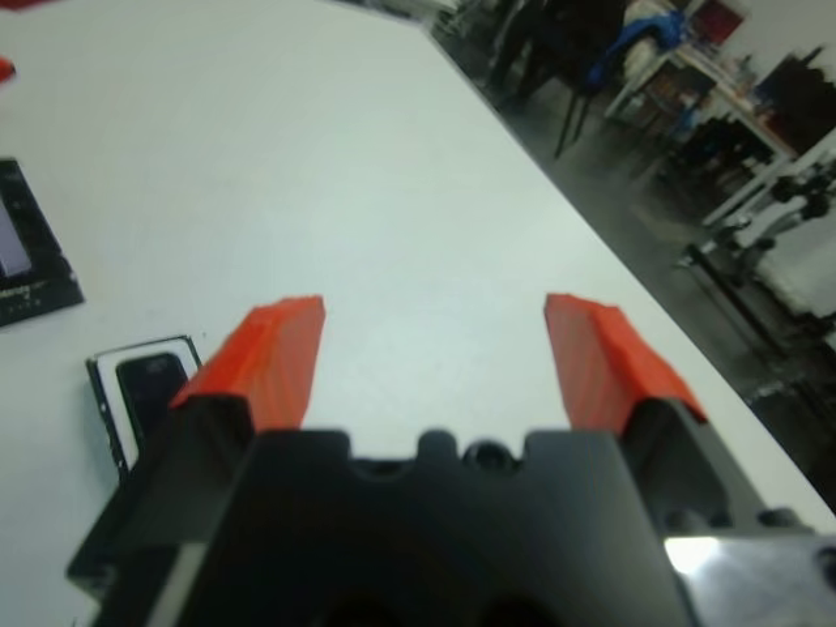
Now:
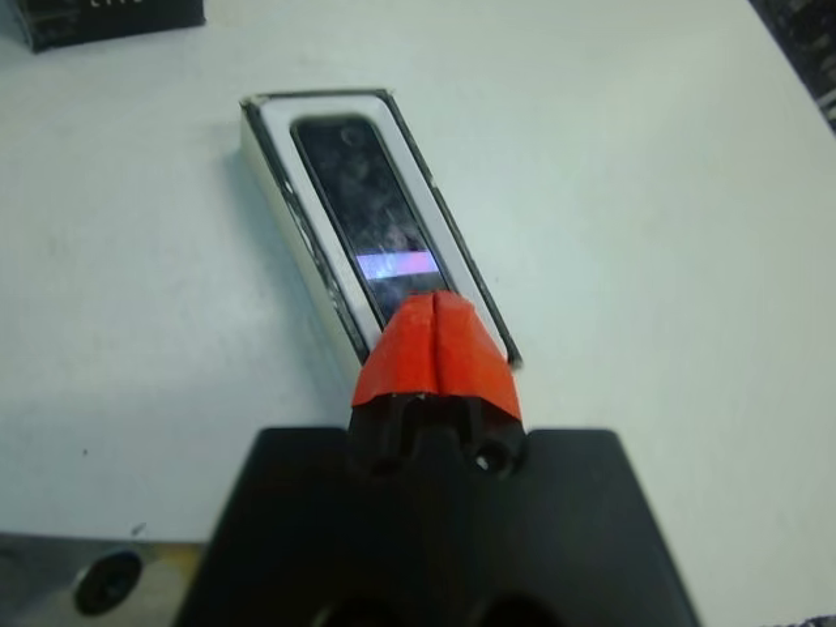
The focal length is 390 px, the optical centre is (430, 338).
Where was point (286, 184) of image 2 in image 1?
[103, 405]
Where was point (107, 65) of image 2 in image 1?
[16, 338]
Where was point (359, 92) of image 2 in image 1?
[167, 339]
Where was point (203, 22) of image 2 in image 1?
[83, 301]
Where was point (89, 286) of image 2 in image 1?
out of view
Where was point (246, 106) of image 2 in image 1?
[88, 361]
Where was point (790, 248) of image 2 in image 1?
[556, 373]
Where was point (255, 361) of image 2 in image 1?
[78, 512]
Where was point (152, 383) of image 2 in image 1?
[11, 529]
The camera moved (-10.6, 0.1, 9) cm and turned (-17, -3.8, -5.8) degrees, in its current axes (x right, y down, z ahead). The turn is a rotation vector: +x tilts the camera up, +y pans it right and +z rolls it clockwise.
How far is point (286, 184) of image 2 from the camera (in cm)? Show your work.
In image 1: (103, 405)
Lens distortion: small
Without the rotation = (103, 405) rotated by (17, 3.8, 5.8) degrees = (144, 257)
Disparity in x = 144 − 286 = -142 px
Pixels from centre = 144 − 430 = -286 px
Depth = (focal length × move right − pixels from centre × move ahead) ÷ disparity = (390 × (-10.6) − (-286) × 9) ÷ (-142) = (-4134 − (-2574)) ÷ (-142) = -1560 ÷ (-142) = 11.0 cm
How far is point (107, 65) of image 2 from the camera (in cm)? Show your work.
In image 1: (16, 338)
Lens distortion: too large to triangulate
Depth ≈ 11.8 cm
